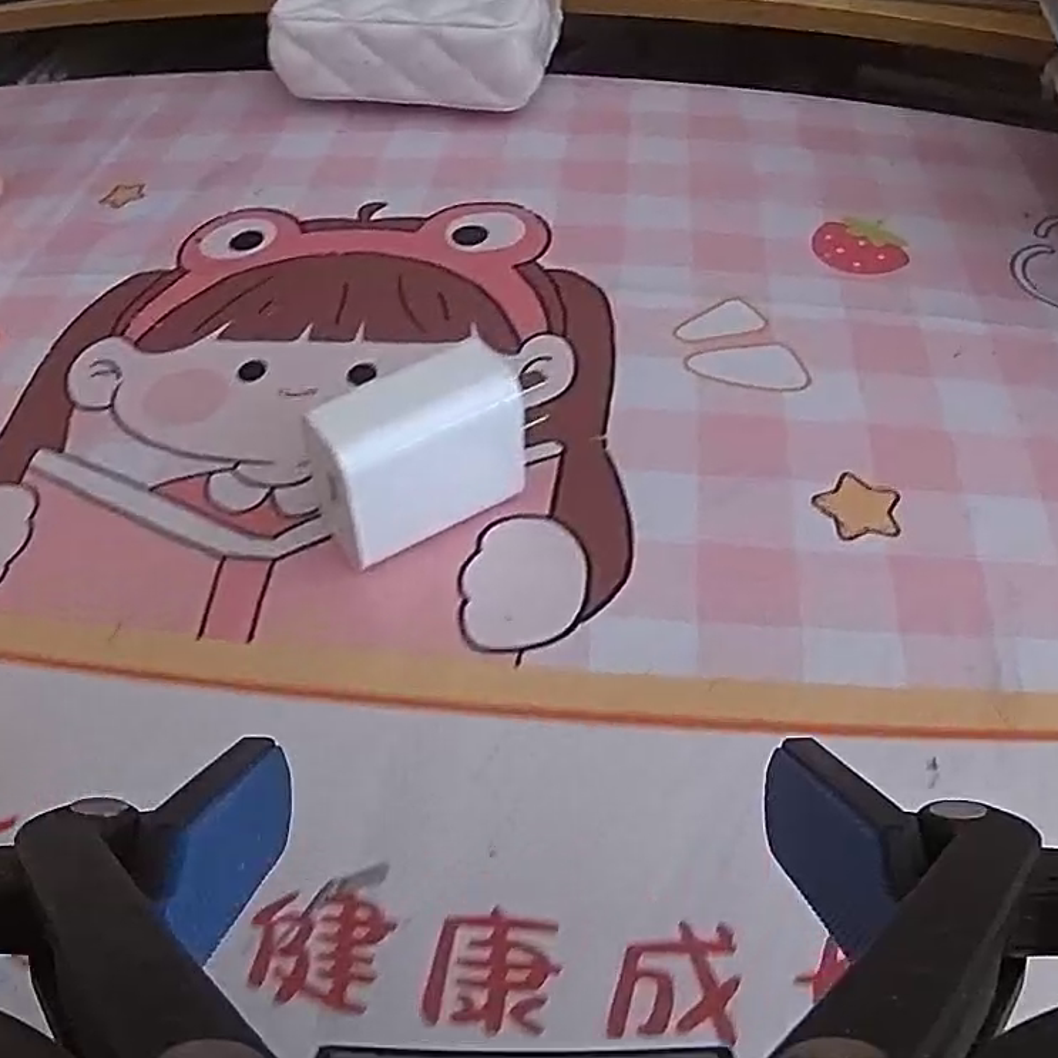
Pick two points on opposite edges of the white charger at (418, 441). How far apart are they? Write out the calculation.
Real size ≈ 4.3 cm
Opposite edges: (387, 375), (458, 523)
Size in pixels = √((458 - 387)² + (523 - 375)²) = 164 px
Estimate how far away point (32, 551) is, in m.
0.282
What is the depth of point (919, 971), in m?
0.066
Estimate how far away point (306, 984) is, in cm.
19.8
